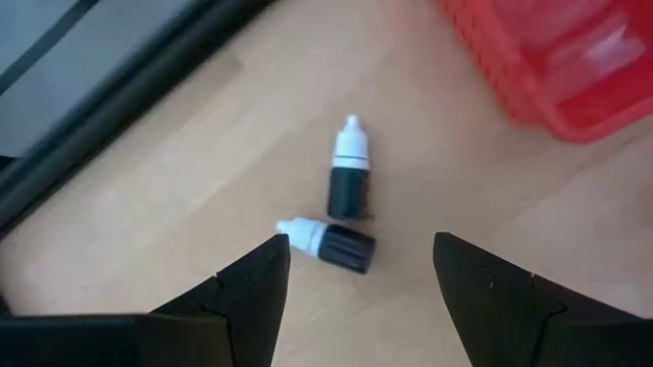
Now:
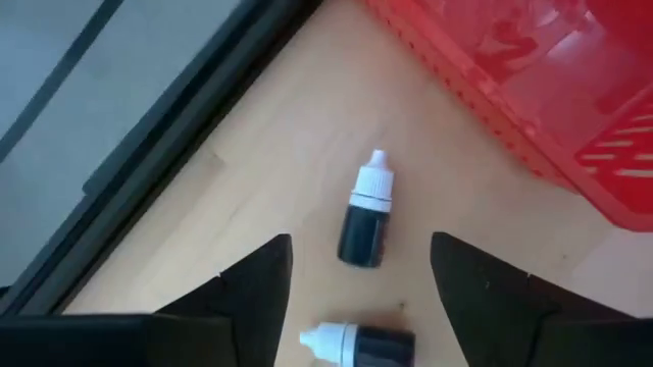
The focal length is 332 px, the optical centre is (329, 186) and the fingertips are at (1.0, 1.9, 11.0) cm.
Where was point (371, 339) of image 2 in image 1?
[338, 236]
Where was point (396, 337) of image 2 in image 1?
[359, 238]
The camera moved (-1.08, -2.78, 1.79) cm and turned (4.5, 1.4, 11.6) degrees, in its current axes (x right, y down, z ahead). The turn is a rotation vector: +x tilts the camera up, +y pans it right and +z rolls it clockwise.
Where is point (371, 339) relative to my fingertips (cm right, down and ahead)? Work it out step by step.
Same point in image 1: (338, 236)
Lens distortion: small
With the camera's turn undone = (338, 236) rotated by (-4.5, -1.4, -11.6) degrees = (343, 261)
Disparity in y = 261 − 339 = -78 px
Pixels from centre = 261 − 186 = 75 px
Depth = (focal length × move down − pixels from centre × move ahead) ÷ disparity = (332 × (-2.78) − 75 × 1.79) ÷ (-78) = (-922.96 − 134.25) ÷ (-78) = -1057.21 ÷ (-78) = 13.6 cm
Right of the camera = (x − centre x) × depth ÷ focal length = (371 − 329) × 13.6 ÷ 332 = 1.7 cm
Down from the camera = (y − centre y) × depth ÷ focal length = (339 − 186) × 13.6 ÷ 332 = 6.3 cm
From the fingertips = (right, down, depth) − fingertips = (1.7, 6.3, 13.6) − (1.0, 1.9, 11.0) = (0.7, 4.4, 2.6) cm
Between the fingers? no
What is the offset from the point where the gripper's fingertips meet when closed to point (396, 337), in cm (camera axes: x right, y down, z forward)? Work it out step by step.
Same point in image 1: (359, 238)
Lens distortion: small
With the camera's turn undone = (359, 238) rotated by (-4.5, -1.4, -11.6) degrees = (364, 258)
Disparity in y = 258 − 337 = -79 px
Pixels from centre = 258 − 186 = 72 px
Depth = (focal length × move down − pixels from centre × move ahead) ÷ disparity = (332 × (-2.78) − 72 × 1.79) ÷ (-79) = (-922.96 − 128.88) ÷ (-79) = -1051.84 ÷ (-79) = 13.3 cm
Right of the camera = (x − centre x) × depth ÷ focal length = (396 − 329) × 13.3 ÷ 332 = 2.7 cm
Down from the camera = (y − centre y) × depth ÷ focal length = (337 − 186) × 13.3 ÷ 332 = 6.0 cm
From the fingertips = (right, down, depth) − fingertips = (2.7, 6.0, 13.3) − (1.0, 1.9, 11.0) = (1.7, 4.1, 2.3) cm
Between the fingers? no
